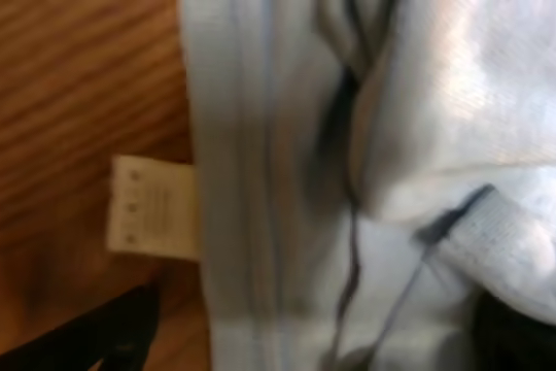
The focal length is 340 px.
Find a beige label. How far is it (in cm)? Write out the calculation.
Position in the image: (153, 206)
Opposite edges: (109, 204), (198, 211)
Size in pixels = sqrt((198 - 109)^2 + (211 - 204)^2) = 89 px
Real size: about 2.4 cm
Distance = focal length * real size / size in pixels = 340 * 2.4 / 89 = 9.2 cm
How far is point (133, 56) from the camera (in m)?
0.080
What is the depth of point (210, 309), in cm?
9.9
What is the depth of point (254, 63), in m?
0.081
